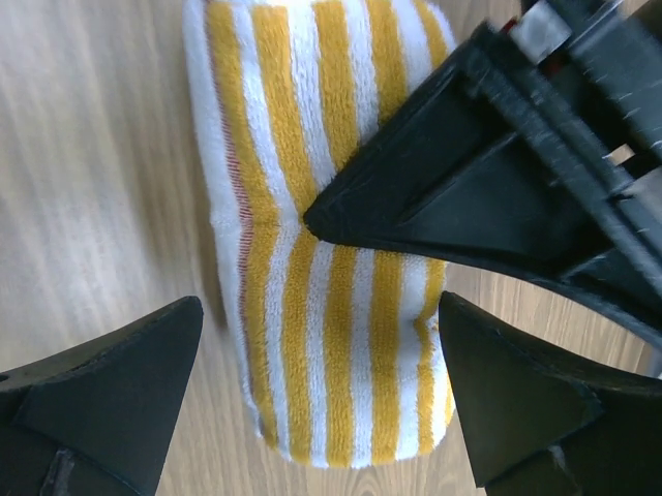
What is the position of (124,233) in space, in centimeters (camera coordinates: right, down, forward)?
(-9.1, -0.8, 17.8)

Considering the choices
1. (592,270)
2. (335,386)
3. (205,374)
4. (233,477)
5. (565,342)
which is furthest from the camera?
(565,342)

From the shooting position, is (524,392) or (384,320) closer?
(524,392)

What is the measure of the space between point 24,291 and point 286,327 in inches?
4.59

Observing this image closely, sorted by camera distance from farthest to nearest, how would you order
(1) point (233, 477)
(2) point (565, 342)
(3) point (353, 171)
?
(2) point (565, 342)
(1) point (233, 477)
(3) point (353, 171)

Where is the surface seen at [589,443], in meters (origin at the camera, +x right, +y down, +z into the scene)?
(0.039, 0.030, 0.062)

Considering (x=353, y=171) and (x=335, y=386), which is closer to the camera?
(x=353, y=171)

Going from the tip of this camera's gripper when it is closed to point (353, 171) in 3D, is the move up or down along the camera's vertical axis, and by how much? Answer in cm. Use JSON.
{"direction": "up", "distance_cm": 4.5}

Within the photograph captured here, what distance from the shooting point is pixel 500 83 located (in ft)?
0.314

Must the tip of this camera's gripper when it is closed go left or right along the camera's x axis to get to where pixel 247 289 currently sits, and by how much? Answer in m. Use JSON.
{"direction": "left", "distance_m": 0.026}

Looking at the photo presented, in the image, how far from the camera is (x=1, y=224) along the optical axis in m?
0.161

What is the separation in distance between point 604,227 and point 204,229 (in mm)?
156

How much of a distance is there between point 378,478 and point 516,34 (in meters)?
0.291

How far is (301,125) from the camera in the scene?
5.30 inches

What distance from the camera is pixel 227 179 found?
14.5 centimetres

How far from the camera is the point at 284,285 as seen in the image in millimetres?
149

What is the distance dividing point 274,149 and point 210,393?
5.74 inches

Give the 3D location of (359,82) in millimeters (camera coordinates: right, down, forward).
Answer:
(8, -54, 129)

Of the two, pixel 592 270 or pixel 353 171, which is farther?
pixel 353 171

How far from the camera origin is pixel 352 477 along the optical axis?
0.281 meters

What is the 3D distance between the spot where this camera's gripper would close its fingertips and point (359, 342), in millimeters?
21

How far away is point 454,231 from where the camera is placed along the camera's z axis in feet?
0.409

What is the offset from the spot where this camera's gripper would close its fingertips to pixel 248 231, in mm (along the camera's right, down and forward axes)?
(-26, -26, 0)

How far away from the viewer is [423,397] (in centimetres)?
15.4

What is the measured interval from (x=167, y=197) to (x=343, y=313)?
0.095 m

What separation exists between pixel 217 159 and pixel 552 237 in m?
0.109

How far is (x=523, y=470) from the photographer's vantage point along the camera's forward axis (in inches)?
3.30
